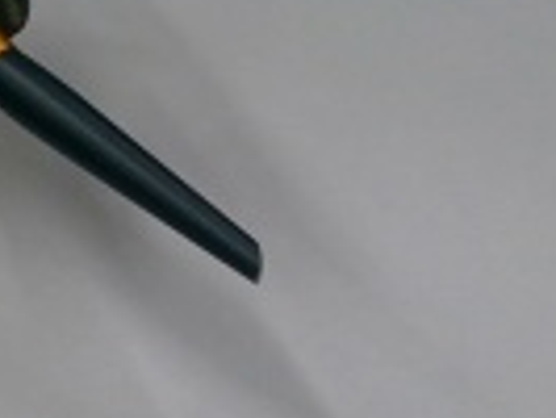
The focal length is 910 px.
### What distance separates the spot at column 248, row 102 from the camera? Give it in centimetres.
I'd estimate 41.1 cm.

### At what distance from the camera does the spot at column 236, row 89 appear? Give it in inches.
About 16.5 in from the camera.

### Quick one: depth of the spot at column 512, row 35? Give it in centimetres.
About 49.0 cm.

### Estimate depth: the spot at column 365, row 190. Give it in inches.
14.3 in from the camera.

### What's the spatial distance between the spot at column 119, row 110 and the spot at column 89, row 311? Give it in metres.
My estimate is 0.128 m.

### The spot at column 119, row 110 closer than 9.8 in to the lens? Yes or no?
No.

